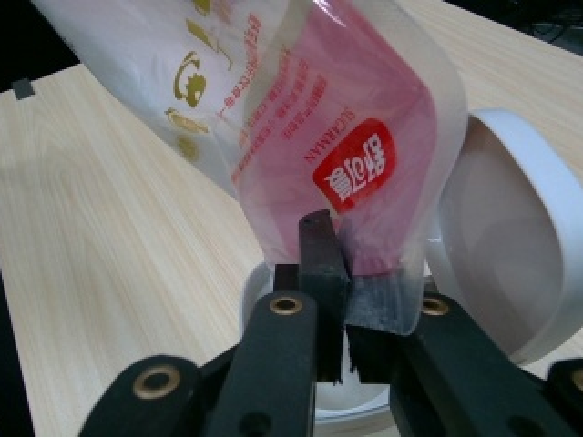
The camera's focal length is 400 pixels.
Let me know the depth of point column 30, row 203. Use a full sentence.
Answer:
Seen from the camera, point column 30, row 203 lies at a depth of 37.2cm.
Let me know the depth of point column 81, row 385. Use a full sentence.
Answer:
Seen from the camera, point column 81, row 385 lies at a depth of 25.8cm.
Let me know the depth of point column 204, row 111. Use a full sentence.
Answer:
Seen from the camera, point column 204, row 111 lies at a depth of 15.3cm.
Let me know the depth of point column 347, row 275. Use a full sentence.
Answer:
Seen from the camera, point column 347, row 275 lies at a depth of 8.6cm.
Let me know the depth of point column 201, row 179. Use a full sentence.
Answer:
Seen from the camera, point column 201, row 179 lies at a depth of 36.6cm.
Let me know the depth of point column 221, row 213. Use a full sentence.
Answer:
Seen from the camera, point column 221, row 213 lies at a depth of 33.7cm.
